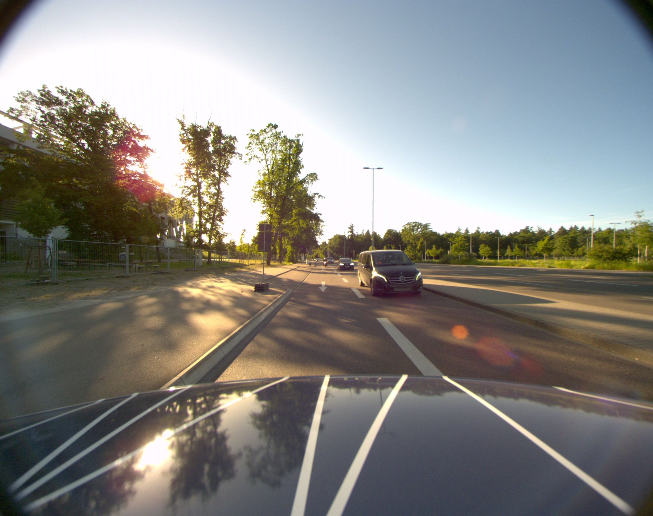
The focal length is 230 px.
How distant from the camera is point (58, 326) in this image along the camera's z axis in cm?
503

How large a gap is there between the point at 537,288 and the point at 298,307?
11148 millimetres

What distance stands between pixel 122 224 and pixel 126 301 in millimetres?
23351

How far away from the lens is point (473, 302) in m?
7.20

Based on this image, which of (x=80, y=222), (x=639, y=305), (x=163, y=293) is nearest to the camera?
(x=639, y=305)

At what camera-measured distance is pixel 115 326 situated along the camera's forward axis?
5.12 metres

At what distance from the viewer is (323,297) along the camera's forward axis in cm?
976

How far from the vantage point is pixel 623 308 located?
22.0 feet

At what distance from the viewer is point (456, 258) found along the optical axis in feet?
148

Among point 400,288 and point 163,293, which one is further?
point 163,293

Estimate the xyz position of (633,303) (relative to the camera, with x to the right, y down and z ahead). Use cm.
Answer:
(979, 136, 734)

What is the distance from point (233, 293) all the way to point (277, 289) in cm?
282

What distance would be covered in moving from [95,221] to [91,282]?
60.1 ft

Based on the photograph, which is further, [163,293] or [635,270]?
[635,270]

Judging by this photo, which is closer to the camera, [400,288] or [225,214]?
[400,288]

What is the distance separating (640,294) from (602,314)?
21.2 ft

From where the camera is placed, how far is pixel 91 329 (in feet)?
16.1

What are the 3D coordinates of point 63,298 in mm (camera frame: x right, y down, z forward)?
(-9087, 1310, 7894)

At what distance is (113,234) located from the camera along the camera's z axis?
87.4ft

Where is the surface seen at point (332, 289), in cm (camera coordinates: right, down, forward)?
(23, 156, 1233)

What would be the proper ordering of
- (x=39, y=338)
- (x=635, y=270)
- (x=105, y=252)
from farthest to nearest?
(x=105, y=252) → (x=635, y=270) → (x=39, y=338)

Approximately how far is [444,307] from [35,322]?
10.8 metres

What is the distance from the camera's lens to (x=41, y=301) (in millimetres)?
7368
